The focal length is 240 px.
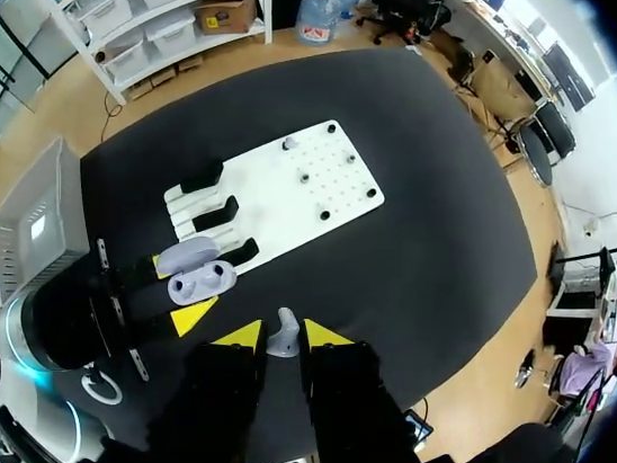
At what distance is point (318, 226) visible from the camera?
0.33 metres

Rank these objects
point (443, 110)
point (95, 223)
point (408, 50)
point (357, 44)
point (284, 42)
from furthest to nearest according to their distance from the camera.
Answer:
point (357, 44), point (284, 42), point (408, 50), point (443, 110), point (95, 223)

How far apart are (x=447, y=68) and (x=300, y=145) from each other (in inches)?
87.93

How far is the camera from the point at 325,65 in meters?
0.40

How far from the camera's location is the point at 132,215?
30.0 cm

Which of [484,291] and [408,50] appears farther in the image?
[408,50]

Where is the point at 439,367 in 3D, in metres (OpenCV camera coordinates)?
(0.231, 0.231, 0.315)

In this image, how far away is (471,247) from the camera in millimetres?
361

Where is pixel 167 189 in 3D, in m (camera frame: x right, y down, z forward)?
(-0.215, -0.065, 0.315)

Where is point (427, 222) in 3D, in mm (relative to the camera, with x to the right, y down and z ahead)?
(195, -15, 356)

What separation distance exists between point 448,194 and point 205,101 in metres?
0.46

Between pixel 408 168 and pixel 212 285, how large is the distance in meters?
0.35

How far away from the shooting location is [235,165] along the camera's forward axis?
12.92 inches

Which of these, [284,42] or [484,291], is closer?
[484,291]

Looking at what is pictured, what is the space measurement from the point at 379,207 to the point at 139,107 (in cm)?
161.9

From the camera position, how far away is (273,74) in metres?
0.38

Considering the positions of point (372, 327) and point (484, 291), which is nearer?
point (372, 327)

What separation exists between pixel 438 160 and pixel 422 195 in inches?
3.59

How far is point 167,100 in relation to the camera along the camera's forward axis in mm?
1138

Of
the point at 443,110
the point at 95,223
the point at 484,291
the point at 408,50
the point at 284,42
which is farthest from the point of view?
the point at 284,42

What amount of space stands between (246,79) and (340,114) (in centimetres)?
18.9

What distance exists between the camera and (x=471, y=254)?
35.9 cm

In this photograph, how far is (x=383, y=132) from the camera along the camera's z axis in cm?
37.9
